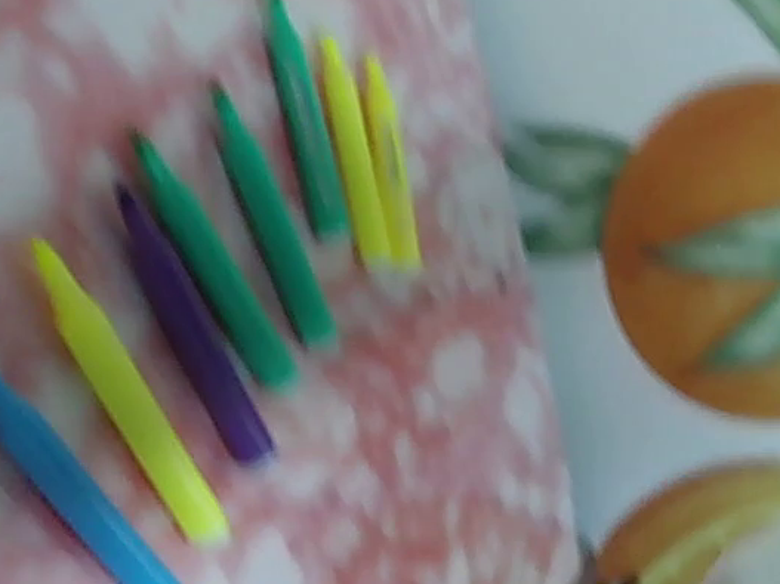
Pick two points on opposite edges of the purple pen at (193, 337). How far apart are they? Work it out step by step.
Actual size ~ 11.3 cm
Edges: (117, 189), (258, 461)
Apparent size = sqrt((258 - 117)**2 + (461 - 189)**2) = 306 px
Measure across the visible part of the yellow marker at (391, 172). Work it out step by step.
Actual size ~ 11.5 cm
Edges: (371, 56), (408, 269)
Apparent size = sqrt((408 - 371)**2 + (269 - 56)**2) = 216 px
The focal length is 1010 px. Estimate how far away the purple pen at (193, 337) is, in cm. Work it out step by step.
Distance from the camera = focal length * actual size / apparent size = 1010 * 11.3 / 306 = 37.3 cm
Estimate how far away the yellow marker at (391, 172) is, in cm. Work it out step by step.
Distance from the camera = focal length * actual size / apparent size = 1010 * 11.5 / 216 = 53.8 cm
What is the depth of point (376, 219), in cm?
48.4
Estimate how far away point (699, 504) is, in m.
0.745
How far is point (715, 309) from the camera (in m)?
0.715
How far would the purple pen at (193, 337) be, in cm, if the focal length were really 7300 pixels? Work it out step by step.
Distance from the camera = focal length * actual size / apparent size = 7300 * 11.3 / 306 = 269.6 cm
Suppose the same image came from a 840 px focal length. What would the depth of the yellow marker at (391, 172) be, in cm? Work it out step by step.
Distance from the camera = focal length * actual size / apparent size = 840 * 11.5 / 216 = 44.7 cm
